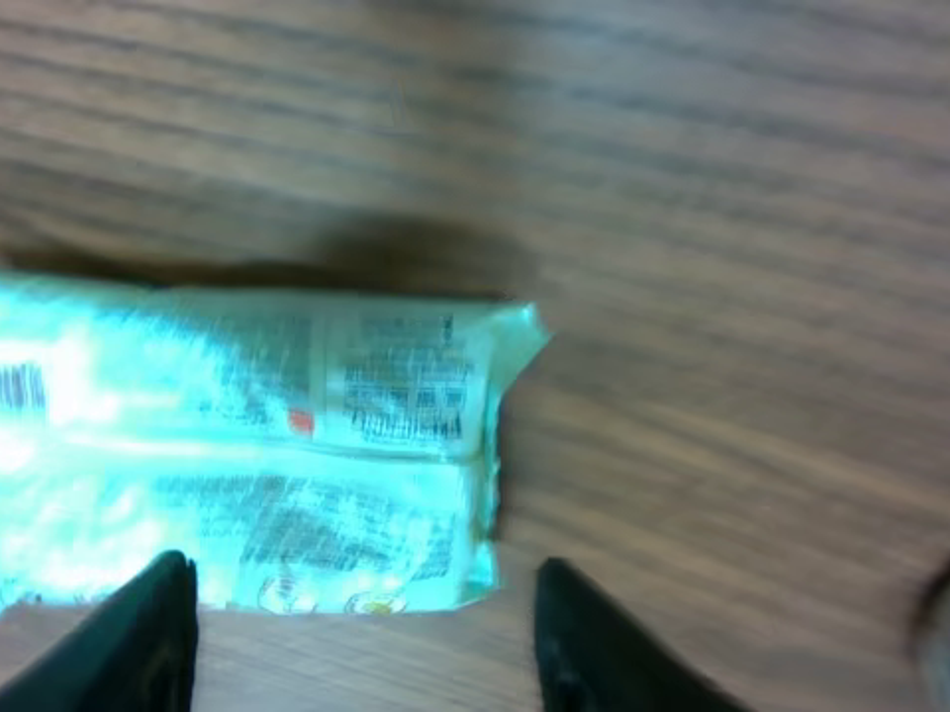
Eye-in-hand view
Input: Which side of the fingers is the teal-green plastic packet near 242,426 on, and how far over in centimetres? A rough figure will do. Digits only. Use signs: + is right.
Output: -3
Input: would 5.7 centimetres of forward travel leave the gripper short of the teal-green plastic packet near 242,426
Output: no
